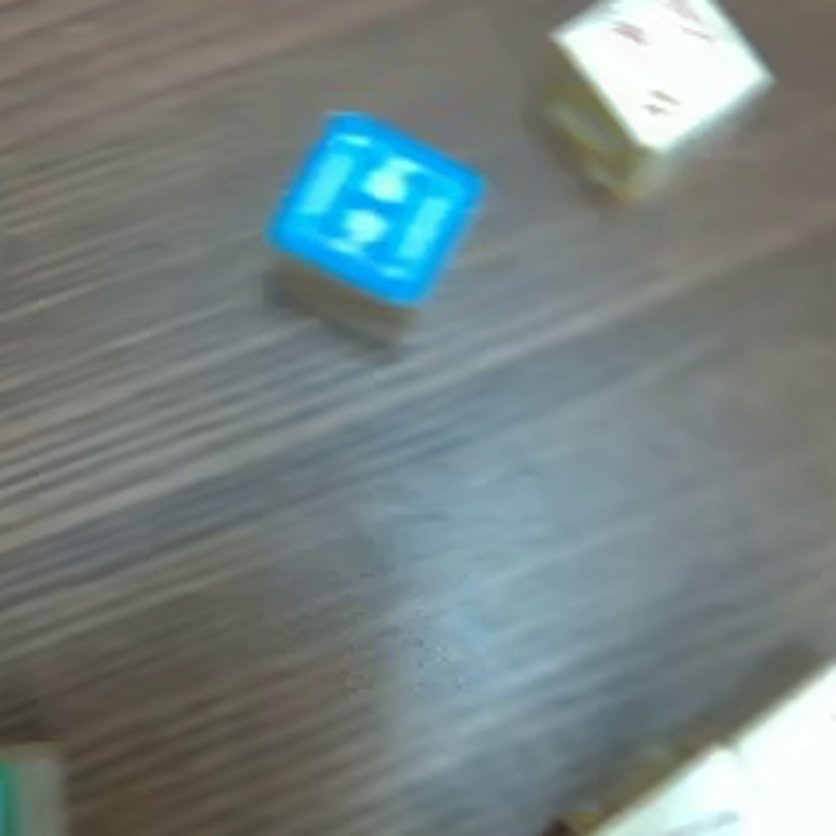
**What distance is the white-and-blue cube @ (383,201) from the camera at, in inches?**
approximately 8.3in

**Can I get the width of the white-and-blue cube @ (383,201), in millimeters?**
approximately 31mm

